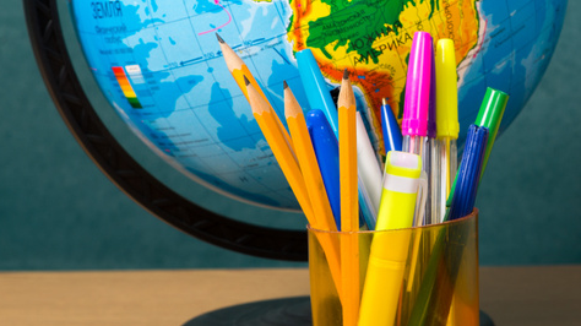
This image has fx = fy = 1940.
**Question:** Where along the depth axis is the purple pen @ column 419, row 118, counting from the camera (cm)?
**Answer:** Around 84.7 centimetres.

